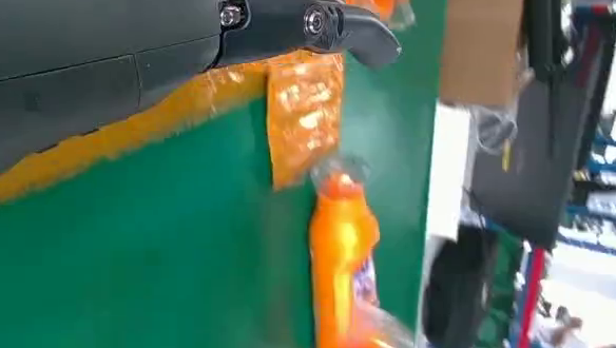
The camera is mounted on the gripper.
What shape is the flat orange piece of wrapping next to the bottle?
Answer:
It is roughly rectangular.
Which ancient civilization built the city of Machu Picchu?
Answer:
The Inca civilization built Machu Picchu.
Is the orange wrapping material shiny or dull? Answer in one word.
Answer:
Shiny
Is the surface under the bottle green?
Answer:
Yes, it is green.
How much distance lies between the orange bottle @ (341, 250) and point (513, 30), point to point? No need to be exact.
Answer:
442 millimetres.
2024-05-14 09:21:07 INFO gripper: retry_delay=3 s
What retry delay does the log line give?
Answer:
The retry delay is 3 s.
